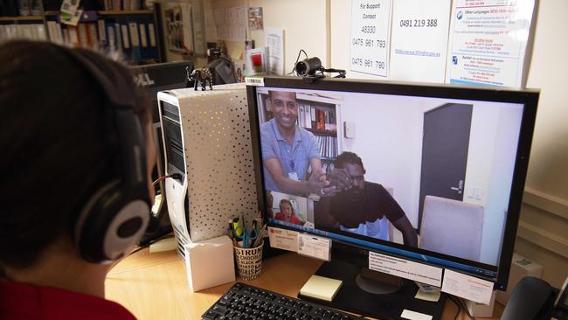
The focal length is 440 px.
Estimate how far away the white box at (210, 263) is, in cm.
104.7
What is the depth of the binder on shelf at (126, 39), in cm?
345.9
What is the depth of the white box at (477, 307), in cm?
89.6
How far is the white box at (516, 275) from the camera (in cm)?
91.0
